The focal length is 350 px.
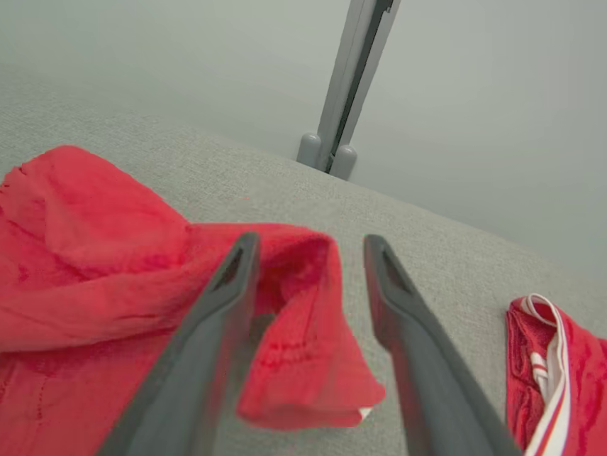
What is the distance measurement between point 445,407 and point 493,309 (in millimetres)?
265

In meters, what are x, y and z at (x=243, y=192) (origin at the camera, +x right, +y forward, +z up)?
(-0.056, 0.324, 0.033)

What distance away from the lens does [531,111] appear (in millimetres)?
507

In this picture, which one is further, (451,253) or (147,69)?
(147,69)

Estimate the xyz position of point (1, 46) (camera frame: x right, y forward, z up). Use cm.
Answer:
(-68.2, 76.9, 40.8)

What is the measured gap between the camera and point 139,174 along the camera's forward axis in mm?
310

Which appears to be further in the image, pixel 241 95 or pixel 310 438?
pixel 241 95

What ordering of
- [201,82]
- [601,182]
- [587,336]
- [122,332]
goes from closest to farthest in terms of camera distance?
[122,332]
[587,336]
[601,182]
[201,82]

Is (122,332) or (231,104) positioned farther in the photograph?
(231,104)

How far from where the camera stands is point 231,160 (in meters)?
0.365

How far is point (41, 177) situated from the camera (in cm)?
23.5

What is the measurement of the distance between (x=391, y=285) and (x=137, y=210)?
0.680 feet

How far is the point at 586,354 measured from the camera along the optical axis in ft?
0.768

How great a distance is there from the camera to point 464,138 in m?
0.568

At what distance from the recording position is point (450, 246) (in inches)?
13.13

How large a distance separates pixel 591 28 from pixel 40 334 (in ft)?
2.089

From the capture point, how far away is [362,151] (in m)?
0.649

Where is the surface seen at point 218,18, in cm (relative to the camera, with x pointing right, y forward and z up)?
(-14.2, 57.1, 34.6)

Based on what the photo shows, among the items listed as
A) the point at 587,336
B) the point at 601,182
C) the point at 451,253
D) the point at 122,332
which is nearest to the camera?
the point at 122,332

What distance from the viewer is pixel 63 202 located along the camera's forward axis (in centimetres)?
22.7

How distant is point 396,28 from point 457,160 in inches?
9.44

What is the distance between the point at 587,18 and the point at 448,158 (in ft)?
0.851

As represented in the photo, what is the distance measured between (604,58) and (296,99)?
45.3 cm
